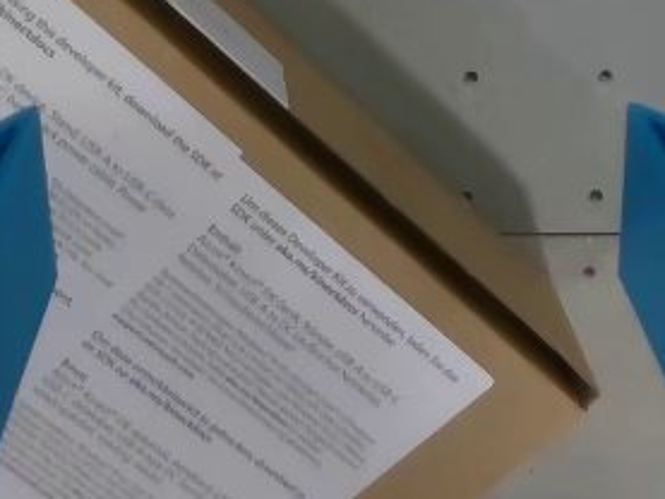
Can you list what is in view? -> A brown cardboard box, a white label with printed text, a pale grey surface with holes, and your two blue gripper fingers.
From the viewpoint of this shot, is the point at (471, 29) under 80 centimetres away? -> Yes.
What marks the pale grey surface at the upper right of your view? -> Small dark round holes and a thin dark seam
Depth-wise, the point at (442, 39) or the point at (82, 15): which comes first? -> The point at (82, 15).
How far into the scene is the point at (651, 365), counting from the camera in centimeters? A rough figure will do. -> About 44 centimetres.
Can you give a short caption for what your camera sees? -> A brown cardboard box with a large printed white label, seen between two blue gripper fingers.
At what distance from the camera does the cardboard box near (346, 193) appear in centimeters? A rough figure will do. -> About 34 centimetres.
